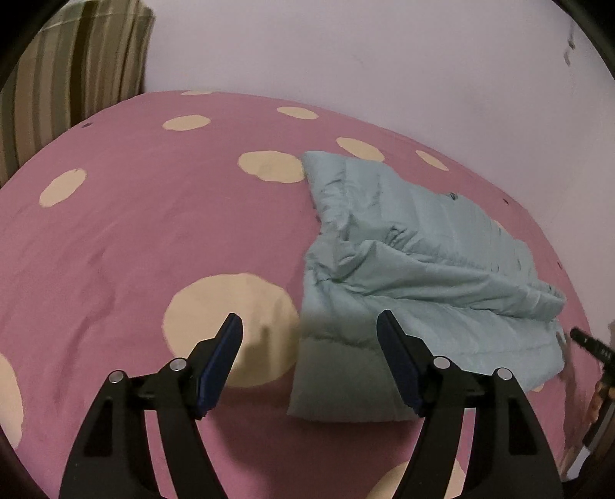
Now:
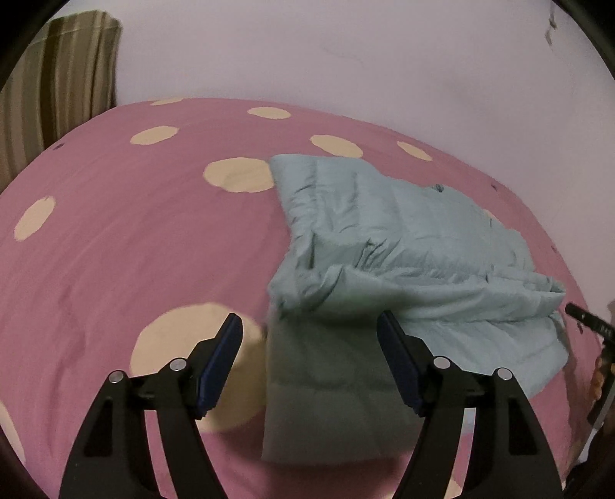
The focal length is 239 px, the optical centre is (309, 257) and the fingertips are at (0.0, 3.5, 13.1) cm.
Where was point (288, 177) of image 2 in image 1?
[320, 172]
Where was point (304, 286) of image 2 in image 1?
[341, 255]
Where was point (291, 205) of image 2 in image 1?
[322, 195]
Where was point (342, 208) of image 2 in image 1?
[367, 203]
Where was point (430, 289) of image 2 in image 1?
[445, 268]
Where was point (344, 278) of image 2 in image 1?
[375, 251]
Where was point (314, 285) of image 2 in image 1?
[349, 255]
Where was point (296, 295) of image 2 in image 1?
[332, 263]
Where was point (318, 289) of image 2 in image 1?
[352, 259]
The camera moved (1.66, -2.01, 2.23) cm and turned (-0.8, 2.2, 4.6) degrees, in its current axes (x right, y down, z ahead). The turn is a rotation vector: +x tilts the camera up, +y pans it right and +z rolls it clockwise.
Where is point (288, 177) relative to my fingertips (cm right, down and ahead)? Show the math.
Same point in image 1: (320, 172)
Lens distortion: small
Without the rotation = (320, 172) rotated by (0.8, -2.2, -4.6) degrees = (304, 168)
Parallax in x = 304 - 288 = 16 px
Pixels from centre = 304 - 309 = -5 px
Depth = (focal length * move right - pixels from centre * move ahead) / parallax = (239 * 1.66 - (-5) * 2.23) / 16 = (396.74 - (-11.15)) / 16 = 407.89 / 16 = 25.5 cm
Right of the camera ~ -2.3 cm
Down from the camera ~ -8.9 cm
From the fingertips = (right, down, depth) - fingertips = (-2.3, -8.9, 25.5) - (0.0, 3.5, 13.1) = (-2.3, -12.4, 12.4) cm
Would the fingertips close on that exact spot? no
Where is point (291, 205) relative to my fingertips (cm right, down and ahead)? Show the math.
Same point in image 1: (322, 195)
Lens distortion: small
Without the rotation = (322, 195) rotated by (0.8, -2.2, -4.6) degrees = (308, 191)
Parallax in x = 308 - 291 = 17 px
Pixels from centre = 308 - 309 = -1 px
Depth = (focal length * move right - pixels from centre * move ahead) / parallax = (239 * 1.66 - (-1) * 2.23) / 17 = (396.74 - (-2.23)) / 17 = 398.97 / 17 = 23.5 cm
Right of the camera ~ -1.7 cm
Down from the camera ~ -5.3 cm
From the fingertips = (right, down, depth) - fingertips = (-1.7, -5.3, 23.5) - (0.0, 3.5, 13.1) = (-1.7, -8.8, 10.4) cm
Would the fingertips close on that exact spot? no
